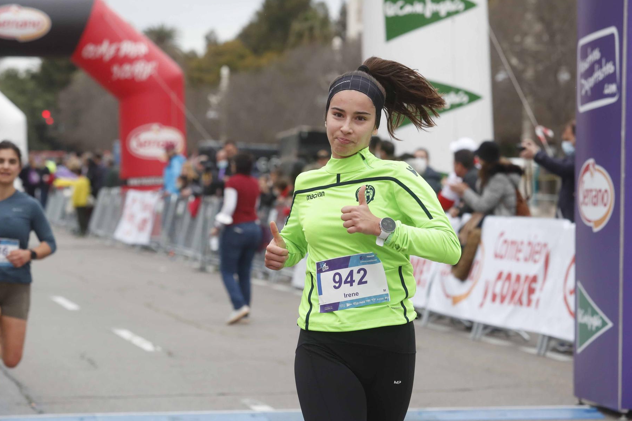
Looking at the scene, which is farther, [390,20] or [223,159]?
[223,159]

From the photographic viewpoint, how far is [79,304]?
42.3 feet

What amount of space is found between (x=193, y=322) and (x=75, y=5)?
14028 millimetres

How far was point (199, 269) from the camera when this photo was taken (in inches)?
699

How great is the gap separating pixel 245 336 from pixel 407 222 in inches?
280

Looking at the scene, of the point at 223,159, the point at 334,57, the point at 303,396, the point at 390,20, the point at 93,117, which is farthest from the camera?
the point at 93,117

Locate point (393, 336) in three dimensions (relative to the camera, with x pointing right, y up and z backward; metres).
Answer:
(0.29, -0.47, -3.58)

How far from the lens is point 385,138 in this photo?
13.3 m

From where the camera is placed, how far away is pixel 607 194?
6751mm

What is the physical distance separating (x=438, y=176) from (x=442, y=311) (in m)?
1.74

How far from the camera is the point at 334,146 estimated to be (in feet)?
11.8

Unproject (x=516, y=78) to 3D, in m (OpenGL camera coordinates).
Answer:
(7.39, 4.88, -35.85)

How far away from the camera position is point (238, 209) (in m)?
11.3

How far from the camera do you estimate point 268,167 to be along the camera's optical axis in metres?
39.0

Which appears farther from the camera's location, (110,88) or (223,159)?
(110,88)

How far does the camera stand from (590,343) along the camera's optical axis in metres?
6.96

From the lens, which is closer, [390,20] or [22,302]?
[22,302]

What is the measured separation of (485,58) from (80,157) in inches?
974

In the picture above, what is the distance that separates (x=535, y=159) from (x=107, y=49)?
16.6 m

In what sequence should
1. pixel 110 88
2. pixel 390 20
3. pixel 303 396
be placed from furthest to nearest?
pixel 110 88 > pixel 390 20 > pixel 303 396

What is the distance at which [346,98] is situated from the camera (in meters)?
3.54

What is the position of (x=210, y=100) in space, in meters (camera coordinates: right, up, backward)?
(-7.55, 7.86, -69.51)

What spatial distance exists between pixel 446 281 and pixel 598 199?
4.48 m
